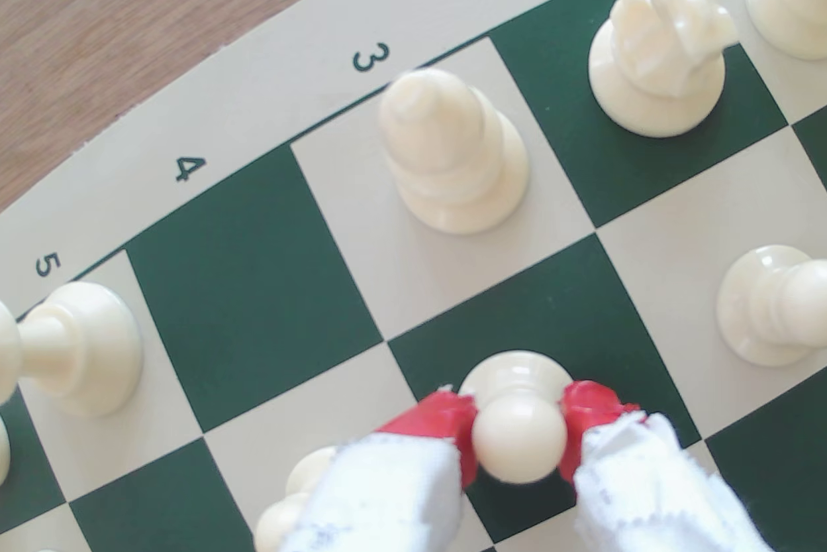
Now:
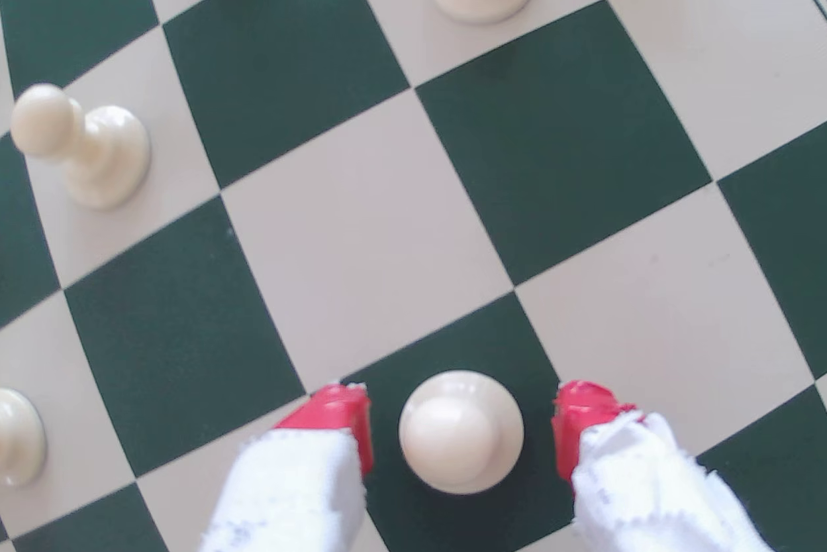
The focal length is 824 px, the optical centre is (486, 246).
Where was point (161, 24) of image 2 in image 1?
[385, 336]
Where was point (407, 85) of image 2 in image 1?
[698, 435]
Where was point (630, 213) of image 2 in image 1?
out of view
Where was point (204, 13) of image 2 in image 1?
[444, 329]
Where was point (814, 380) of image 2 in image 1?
out of view
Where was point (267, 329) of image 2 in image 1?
out of view
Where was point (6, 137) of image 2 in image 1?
[187, 447]
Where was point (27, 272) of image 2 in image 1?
out of view
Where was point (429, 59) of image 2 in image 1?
[721, 405]
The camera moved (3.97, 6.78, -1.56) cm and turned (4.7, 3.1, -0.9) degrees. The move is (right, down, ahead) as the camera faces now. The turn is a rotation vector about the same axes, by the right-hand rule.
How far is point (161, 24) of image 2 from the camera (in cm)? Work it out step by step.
Same point in image 1: (385, 336)
Lens distortion: too large to triangulate
Depth by eye ~ 14.2 cm
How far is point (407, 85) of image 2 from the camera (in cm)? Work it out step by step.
Same point in image 1: (698, 435)
Lens distortion: too large to triangulate
Depth by eye ~ 13.7 cm
